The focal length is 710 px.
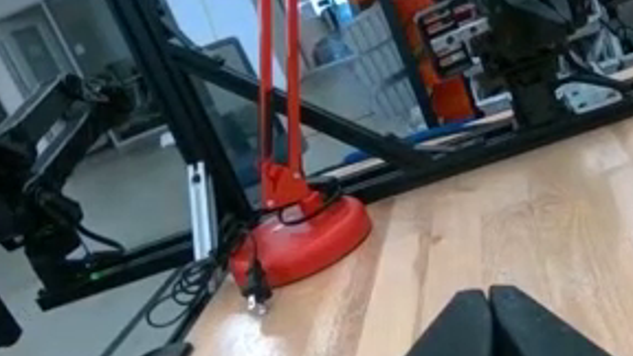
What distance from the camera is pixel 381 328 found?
518 mm

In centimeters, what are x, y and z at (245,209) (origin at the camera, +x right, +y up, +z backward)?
(-7.7, -3.6, -81.5)

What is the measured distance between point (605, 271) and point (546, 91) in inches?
12.33

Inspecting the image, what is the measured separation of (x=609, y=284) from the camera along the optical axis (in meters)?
0.44

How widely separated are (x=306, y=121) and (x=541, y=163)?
25.3 cm

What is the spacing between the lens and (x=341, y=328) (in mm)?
546

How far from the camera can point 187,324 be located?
0.69m

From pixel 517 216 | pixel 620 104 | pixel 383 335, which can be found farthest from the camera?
pixel 620 104

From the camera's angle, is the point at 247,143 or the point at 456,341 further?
the point at 247,143

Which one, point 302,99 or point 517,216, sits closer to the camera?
point 517,216

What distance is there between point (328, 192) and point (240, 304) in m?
0.15

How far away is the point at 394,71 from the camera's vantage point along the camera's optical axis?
10.733 feet

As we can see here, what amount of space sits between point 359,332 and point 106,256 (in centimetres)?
50.4

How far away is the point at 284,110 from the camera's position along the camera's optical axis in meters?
0.74

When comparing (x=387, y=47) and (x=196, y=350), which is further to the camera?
(x=387, y=47)

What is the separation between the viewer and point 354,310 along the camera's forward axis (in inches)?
22.24

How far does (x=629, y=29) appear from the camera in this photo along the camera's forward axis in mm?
2315

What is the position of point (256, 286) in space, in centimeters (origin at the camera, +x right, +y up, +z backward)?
(-5.2, -9.8, -64.9)

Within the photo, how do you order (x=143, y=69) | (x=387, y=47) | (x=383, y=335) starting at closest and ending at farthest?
1. (x=383, y=335)
2. (x=143, y=69)
3. (x=387, y=47)

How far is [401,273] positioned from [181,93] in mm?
338

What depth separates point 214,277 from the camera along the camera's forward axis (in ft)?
2.46

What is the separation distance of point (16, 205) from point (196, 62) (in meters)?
0.27

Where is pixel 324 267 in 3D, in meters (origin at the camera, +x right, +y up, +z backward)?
(0.009, -0.084, -0.673)
